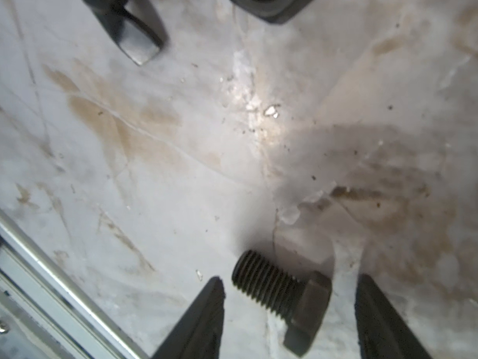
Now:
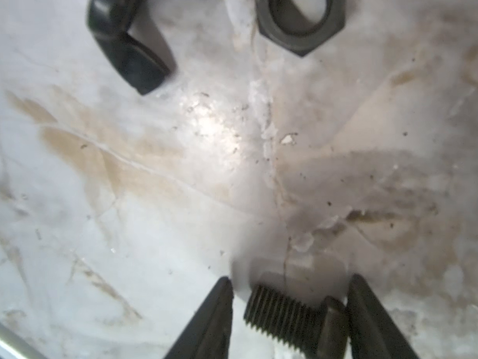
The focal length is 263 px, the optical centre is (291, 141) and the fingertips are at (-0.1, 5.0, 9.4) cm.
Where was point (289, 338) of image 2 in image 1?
[273, 302]
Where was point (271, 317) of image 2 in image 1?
[255, 282]
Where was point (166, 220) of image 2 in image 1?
[169, 184]
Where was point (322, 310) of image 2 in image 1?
[304, 281]
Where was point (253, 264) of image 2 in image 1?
[244, 231]
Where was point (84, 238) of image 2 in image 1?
[106, 195]
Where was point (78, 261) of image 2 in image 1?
[103, 215]
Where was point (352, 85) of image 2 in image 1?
[333, 55]
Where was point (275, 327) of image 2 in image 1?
[259, 291]
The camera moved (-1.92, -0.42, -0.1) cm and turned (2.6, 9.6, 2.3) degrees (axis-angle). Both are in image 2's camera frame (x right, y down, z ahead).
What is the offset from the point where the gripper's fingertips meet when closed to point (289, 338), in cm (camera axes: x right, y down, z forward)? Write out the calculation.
In image 1: (273, 302)
Lens distortion: small
Without the rotation = (273, 302) rotated by (-2.6, -9.6, -2.3) degrees = (234, 325)
Parallax in x = 234 - 289 = -55 px
Pixels from centre = 234 - 291 = -57 px
Depth = (focal length · move right - pixels from centre · move ahead) / parallax = (263 · (-1.92) - (-57) · (-0.1)) / (-55) = (-504.96 - 5.7) / (-55) = -510.66 / (-55) = 9.3 cm
Right of the camera ≈ -0.1 cm
Down from the camera ≈ 6.5 cm
Offset = (right, down, depth) - fingertips = (-0.1, 6.5, 9.3) - (-0.1, 5.0, 9.4) = (0.0, 1.5, -0.1) cm
Between the fingers? maybe
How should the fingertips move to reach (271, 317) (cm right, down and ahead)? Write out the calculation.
In image 1: (255, 282)
Lens distortion: small
Without the rotation = (255, 282) rotated by (-2.6, -9.6, -2.3) degrees = (213, 306)
Parallax in x = 213 - 271 = -58 px
Pixels from centre = 213 - 291 = -78 px
Depth = (focal length · move right - pixels from centre · move ahead) / parallax = (263 · (-1.92) - (-78) · (-0.1)) / (-58) = (-504.96 - 7.8) / (-58) = -512.76 / (-58) = 8.8 cm
Right of the camera ≈ -0.7 cm
Down from the camera ≈ 5.5 cm
Offset = (right, down, depth) - fingertips = (-0.7, 5.5, 8.8) - (-0.1, 5.0, 9.4) = (-0.6, 0.5, -0.6) cm
Between the fingers? yes
